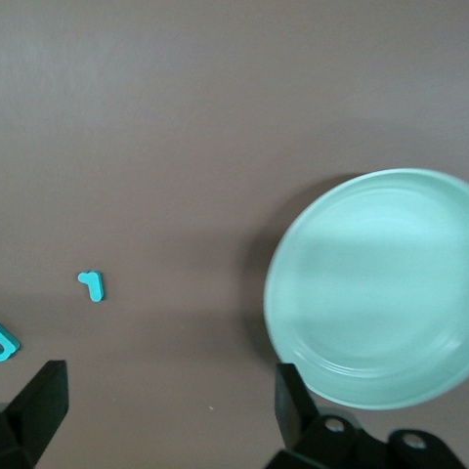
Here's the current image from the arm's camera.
To reach the green plate seen at (387, 288), the hand has to go right.
Looking down the gripper's axis, the fingertips are behind the green plate seen at (387, 288) by 6 inches.
